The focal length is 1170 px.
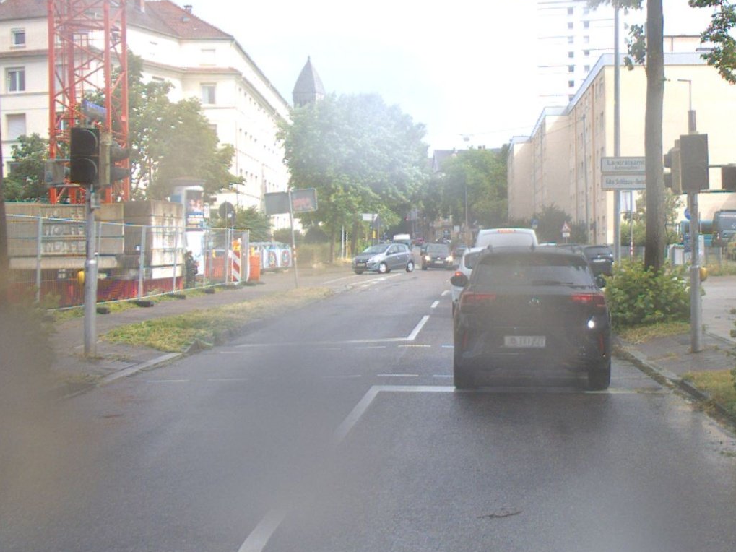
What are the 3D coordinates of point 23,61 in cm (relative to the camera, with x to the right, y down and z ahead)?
(-2287, -1374, 8104)

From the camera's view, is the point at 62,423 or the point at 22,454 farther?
the point at 22,454

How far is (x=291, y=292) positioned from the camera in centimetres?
3653

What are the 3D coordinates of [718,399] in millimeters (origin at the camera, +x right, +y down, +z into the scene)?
(3440, 1169, 11215)

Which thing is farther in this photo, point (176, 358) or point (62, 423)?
point (176, 358)

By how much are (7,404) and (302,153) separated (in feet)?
210

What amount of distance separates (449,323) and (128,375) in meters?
5.29

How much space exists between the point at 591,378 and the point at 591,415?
386mm

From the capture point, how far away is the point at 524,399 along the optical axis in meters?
12.2

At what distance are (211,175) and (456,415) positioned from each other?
42.2 m

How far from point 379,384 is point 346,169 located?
66.4m

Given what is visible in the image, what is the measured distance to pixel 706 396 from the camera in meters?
11.9

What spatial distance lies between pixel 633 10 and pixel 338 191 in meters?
56.1

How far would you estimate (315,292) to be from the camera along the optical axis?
37002 millimetres

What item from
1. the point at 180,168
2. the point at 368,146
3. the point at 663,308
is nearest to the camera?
the point at 663,308

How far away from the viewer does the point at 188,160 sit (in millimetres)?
51264

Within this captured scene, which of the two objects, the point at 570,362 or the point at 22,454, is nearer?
the point at 570,362

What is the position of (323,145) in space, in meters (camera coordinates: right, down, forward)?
(-2.77, -7.94, 75.27)

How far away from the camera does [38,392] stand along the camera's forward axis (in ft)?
42.7

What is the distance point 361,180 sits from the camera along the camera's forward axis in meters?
75.5

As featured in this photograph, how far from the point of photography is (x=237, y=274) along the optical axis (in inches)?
1654

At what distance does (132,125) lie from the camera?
1944 inches

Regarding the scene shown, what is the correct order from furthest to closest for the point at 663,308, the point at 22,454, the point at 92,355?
1. the point at 663,308
2. the point at 92,355
3. the point at 22,454
